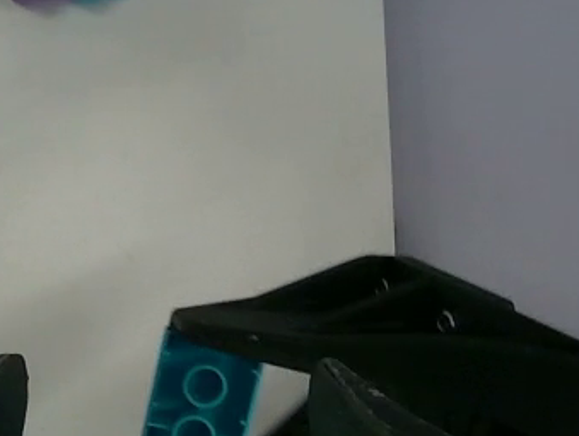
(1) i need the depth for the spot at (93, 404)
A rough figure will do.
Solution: It's about 43 centimetres away.
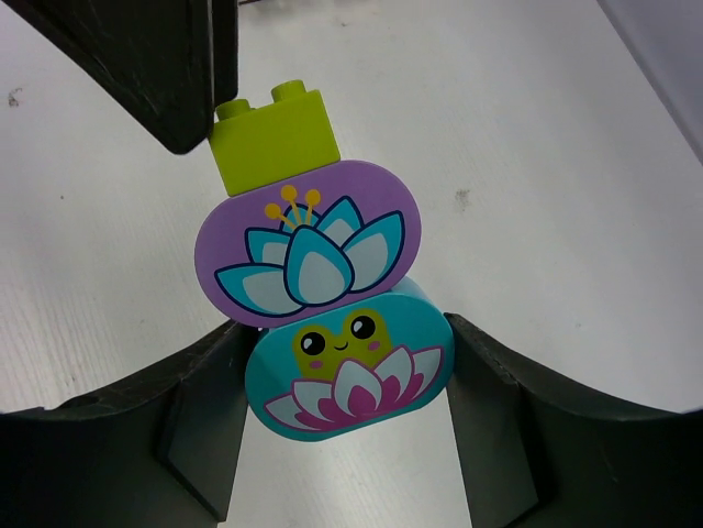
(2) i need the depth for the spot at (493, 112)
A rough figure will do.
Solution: It's about 39 centimetres away.
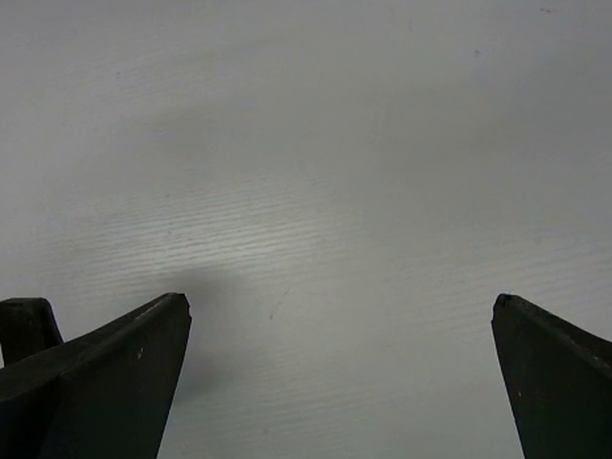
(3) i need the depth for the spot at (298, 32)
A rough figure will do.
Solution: It's about 36 centimetres away.
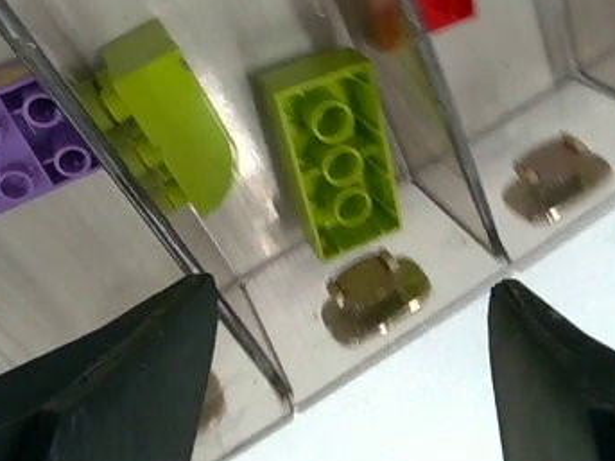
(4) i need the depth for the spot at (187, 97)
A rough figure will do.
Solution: It's about 19 centimetres away.
